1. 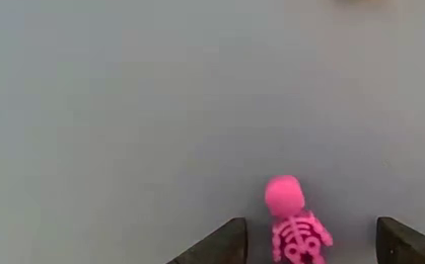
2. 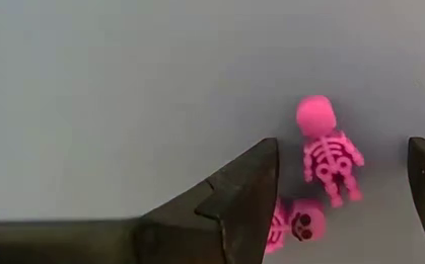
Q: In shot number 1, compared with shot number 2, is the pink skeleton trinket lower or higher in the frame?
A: Lower
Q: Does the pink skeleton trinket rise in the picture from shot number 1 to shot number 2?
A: Yes
